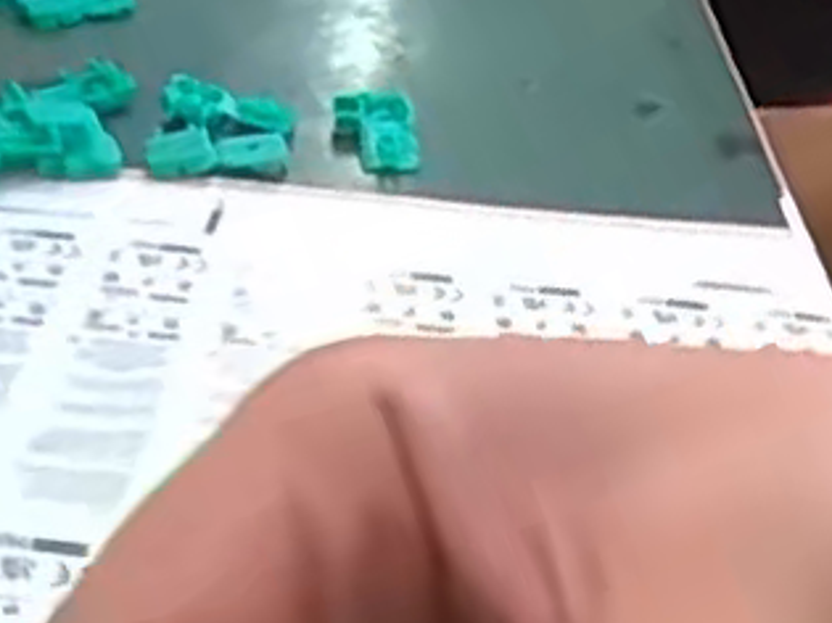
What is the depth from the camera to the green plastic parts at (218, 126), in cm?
49.5
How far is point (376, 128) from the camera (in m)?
0.493
